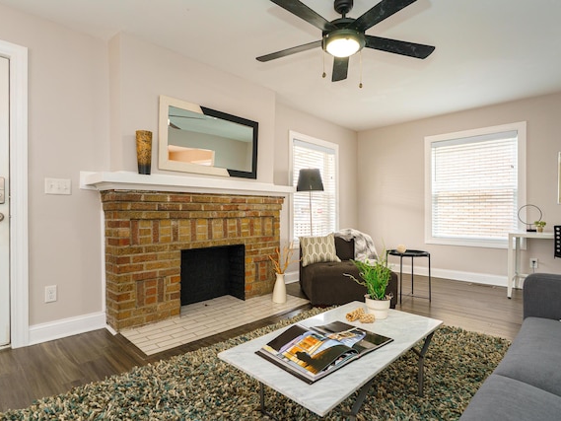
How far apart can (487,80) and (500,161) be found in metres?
1.36

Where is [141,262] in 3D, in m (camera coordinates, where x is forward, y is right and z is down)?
(2.75, -1.20, 0.45)

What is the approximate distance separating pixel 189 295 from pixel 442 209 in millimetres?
3933

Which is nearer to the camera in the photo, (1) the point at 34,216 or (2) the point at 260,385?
(2) the point at 260,385

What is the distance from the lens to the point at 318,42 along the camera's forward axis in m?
2.25

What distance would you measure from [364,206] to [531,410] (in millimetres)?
4920

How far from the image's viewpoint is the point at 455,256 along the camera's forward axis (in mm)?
4838

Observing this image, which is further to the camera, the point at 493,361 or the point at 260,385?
the point at 493,361

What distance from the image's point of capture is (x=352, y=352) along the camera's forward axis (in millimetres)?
1448

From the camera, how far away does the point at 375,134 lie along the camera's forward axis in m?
5.69

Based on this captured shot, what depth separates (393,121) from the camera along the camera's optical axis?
5259 mm

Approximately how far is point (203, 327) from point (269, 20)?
2599 mm

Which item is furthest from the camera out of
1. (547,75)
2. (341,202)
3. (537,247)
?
(341,202)

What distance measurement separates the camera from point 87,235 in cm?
274

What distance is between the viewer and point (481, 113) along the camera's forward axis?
4610 millimetres

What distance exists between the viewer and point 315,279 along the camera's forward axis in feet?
11.0

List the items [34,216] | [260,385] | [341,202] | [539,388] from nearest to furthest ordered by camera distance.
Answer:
1. [539,388]
2. [260,385]
3. [34,216]
4. [341,202]

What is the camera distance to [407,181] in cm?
531

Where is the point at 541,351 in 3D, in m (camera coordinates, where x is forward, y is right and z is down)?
(1.42, 1.15, 0.62)

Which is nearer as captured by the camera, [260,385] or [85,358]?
[260,385]

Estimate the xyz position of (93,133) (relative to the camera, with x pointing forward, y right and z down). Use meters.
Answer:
(2.77, -1.63, -0.67)

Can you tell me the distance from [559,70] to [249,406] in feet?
14.3

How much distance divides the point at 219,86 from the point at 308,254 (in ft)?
6.93
